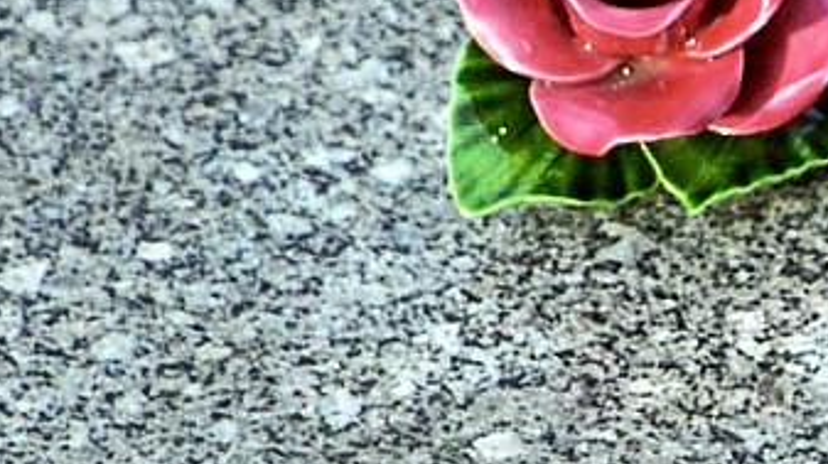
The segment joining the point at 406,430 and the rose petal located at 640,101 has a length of 7 centimetres.
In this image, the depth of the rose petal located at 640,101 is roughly 67 centimetres.
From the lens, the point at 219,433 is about 68 centimetres away.
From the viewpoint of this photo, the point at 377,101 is 73 centimetres away.
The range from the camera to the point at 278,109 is 72 centimetres.
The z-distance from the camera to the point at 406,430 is 68 centimetres.
